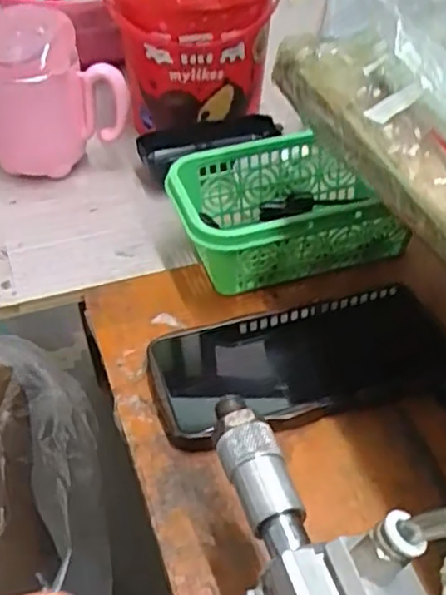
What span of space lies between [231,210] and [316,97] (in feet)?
0.455

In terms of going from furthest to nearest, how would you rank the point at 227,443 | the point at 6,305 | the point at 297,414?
the point at 6,305 > the point at 297,414 > the point at 227,443

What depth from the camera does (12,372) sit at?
723mm

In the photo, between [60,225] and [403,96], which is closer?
[403,96]

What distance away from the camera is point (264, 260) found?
0.406 meters

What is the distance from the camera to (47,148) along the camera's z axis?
1.715 ft

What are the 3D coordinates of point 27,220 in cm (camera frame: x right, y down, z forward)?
(-14.4, -5.5, 49.3)

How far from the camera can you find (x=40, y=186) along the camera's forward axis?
0.528m

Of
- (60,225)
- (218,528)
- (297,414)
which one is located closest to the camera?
(218,528)

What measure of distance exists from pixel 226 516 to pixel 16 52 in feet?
1.150

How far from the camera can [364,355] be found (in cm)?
44.6

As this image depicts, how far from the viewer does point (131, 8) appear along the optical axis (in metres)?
0.525

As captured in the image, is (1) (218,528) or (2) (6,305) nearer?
(1) (218,528)

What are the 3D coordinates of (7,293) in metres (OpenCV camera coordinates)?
(-0.141, -0.001, 0.430)

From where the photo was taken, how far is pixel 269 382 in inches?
17.26

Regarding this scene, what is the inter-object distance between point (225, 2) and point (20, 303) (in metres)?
0.245

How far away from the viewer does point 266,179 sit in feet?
1.521

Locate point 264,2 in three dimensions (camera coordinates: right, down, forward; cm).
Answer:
(2.9, -20.5, 50.5)

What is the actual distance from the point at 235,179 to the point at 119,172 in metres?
0.126

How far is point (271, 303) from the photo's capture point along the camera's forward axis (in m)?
0.405

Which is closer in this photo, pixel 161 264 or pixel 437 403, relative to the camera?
pixel 437 403

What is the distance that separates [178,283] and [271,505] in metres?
0.225

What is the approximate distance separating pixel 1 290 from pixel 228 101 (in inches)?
9.14
